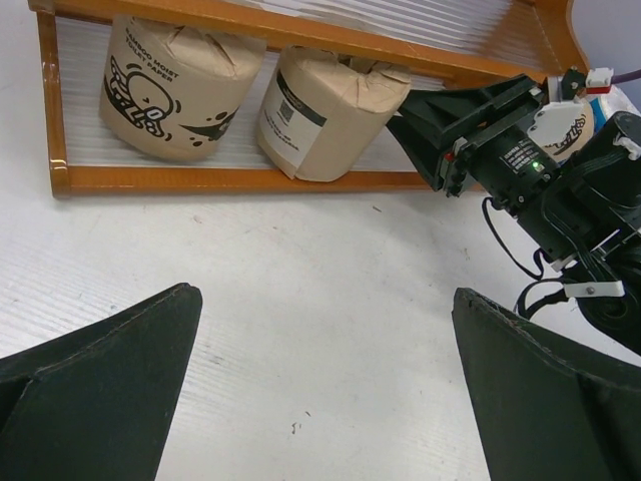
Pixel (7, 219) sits 31.7 cm from the camera.
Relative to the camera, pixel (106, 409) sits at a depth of 9.3 cm.
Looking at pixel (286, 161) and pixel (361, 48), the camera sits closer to pixel (361, 48).
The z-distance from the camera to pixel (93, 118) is 37.0 cm.
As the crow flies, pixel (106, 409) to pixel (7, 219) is 29.1 cm.
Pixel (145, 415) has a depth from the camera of 11.1 cm.
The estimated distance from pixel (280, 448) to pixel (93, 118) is 31.0 cm.
